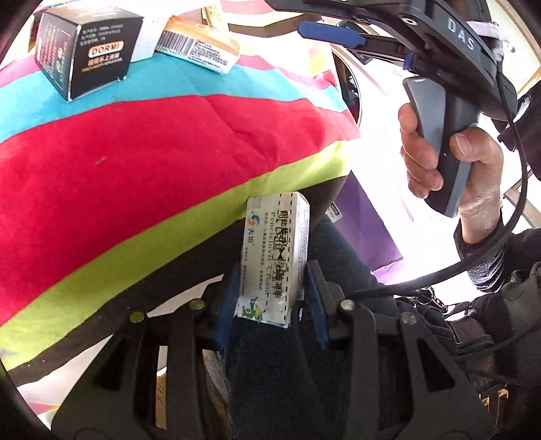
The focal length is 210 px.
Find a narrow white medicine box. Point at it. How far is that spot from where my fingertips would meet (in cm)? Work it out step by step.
Where the fingertips would meet: pixel (272, 266), depth ≈ 13.1 cm
Narrow white medicine box: pixel (274, 257), depth ≈ 11.2 cm
Forward = object depth - fingertip depth = 11.2 - 13.1 = -1.9 cm
Right of the fingertips ≈ 0.1 cm
Down from the fingertips ≈ -1.0 cm
Total distance = sqrt(forward^2 + right^2 + down^2) = sqrt((-1.9)^2 + 0.1^2 + (-1.0)^2) = 2.1 cm
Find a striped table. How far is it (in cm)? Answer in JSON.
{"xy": [135, 162], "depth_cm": 8.0}
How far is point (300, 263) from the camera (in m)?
0.114
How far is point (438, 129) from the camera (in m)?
0.096
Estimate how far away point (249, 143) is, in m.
0.136
